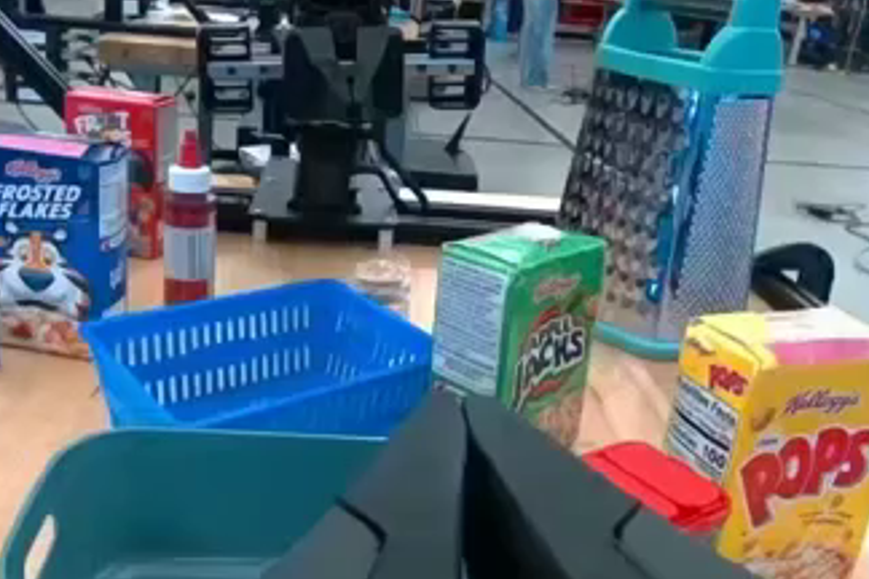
are the fingers sitting to the right of the green box at (524, 274)? Yes or no?
=> No
In comparison with the green box at (524, 274), is the yellow box at (797, 379) positioned left or right in the photo?
=> Right
moving the gripper 500 millimetres forward: do the fingertips end up short of the green box at (524, 274)? Yes or no?
=> No
